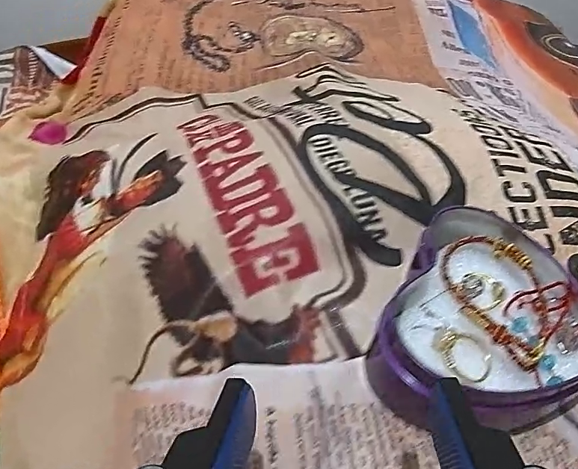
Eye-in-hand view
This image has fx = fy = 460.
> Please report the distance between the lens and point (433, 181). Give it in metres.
Somewhere near 0.248m.
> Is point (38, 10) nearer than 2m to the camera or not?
yes
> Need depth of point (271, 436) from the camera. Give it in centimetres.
Depth: 15.9cm.
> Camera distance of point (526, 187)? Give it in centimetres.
Point (526, 187) sits about 25.4cm away.
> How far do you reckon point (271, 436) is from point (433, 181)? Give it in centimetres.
Close to 16.3cm.
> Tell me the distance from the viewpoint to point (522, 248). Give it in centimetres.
I'd say 19.7cm.
